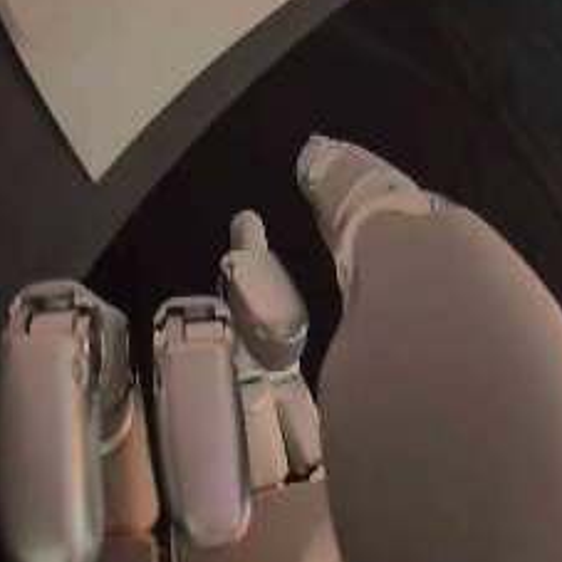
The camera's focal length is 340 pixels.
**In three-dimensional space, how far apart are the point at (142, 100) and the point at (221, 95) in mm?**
Approximately 121 millimetres.

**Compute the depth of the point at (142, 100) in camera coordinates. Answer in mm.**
Approximately 201 millimetres.

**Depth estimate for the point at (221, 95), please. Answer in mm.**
Approximately 306 millimetres.

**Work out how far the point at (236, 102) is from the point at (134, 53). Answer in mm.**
Approximately 184 millimetres.

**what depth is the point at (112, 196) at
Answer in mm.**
Approximately 251 millimetres.

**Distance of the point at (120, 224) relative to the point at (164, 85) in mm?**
Approximately 117 millimetres.

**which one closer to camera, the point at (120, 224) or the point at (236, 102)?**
The point at (120, 224).

